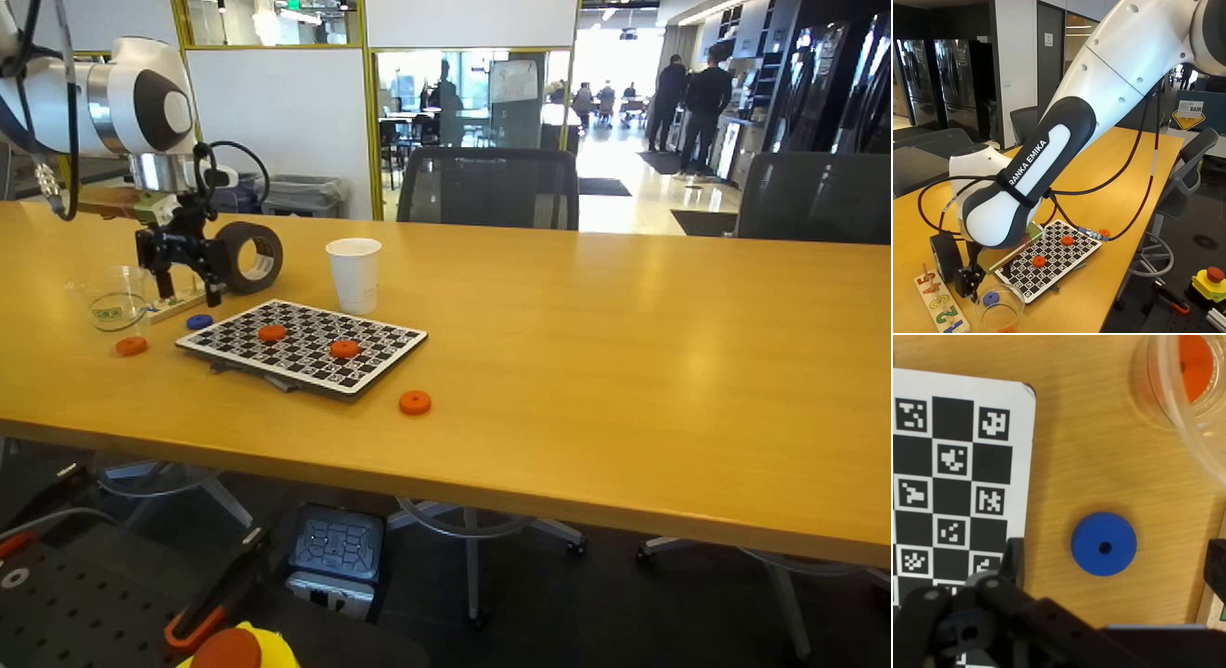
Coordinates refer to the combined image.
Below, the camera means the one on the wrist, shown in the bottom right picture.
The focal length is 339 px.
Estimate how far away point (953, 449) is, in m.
0.17
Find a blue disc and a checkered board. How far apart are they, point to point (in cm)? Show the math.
Blue disc: at (1104, 543), depth ≈ 19.9 cm
Checkered board: at (949, 497), depth ≈ 17.9 cm
Difference in the image plane ≈ 8.9 cm
Depth difference = 19.9 - 17.9 = 2.0 cm
Total distance = √(difference in the image plane² + depth difference²) = √(8.9² + 2.0²) = 9.1 cm
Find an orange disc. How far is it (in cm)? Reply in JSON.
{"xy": [1195, 365], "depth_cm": 16.8}
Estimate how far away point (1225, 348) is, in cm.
17.7
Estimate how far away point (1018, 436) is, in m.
0.17
